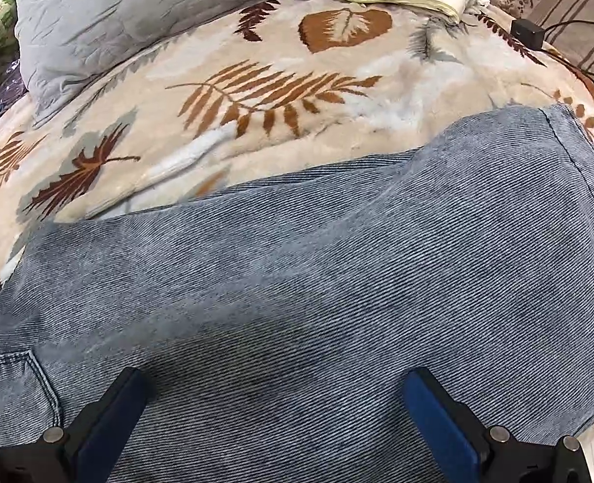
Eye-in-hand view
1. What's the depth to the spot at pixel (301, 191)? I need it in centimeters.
14.8cm
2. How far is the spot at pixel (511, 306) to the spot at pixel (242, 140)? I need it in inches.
6.9in
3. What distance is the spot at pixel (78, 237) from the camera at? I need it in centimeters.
14.0cm
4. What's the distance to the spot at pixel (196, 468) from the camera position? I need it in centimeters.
8.2cm
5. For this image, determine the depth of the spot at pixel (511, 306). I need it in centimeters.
10.4cm
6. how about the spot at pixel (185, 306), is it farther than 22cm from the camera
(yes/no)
No
